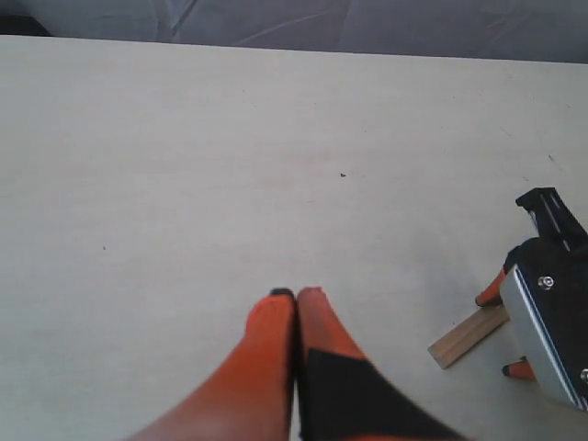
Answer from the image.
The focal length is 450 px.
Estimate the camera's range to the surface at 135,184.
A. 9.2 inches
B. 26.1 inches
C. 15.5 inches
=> C
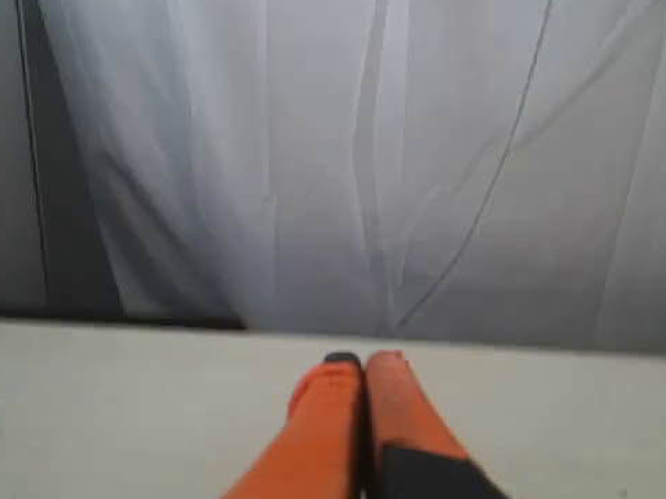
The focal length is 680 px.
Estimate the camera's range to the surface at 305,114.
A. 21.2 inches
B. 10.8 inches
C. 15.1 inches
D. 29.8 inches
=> D
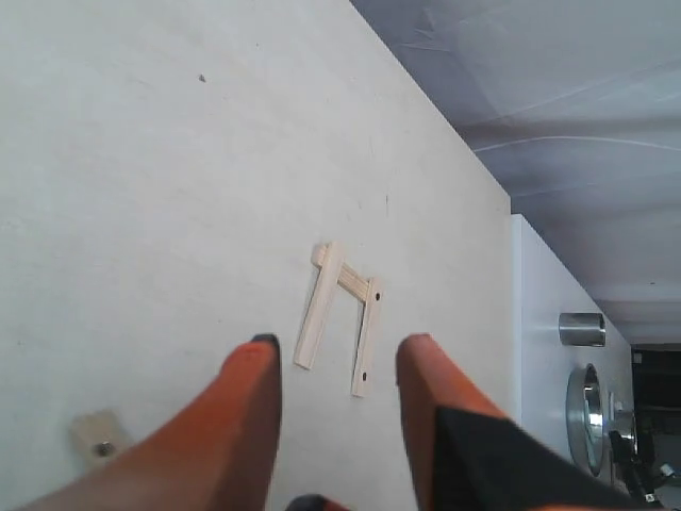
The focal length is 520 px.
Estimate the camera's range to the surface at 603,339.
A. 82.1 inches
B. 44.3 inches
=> B
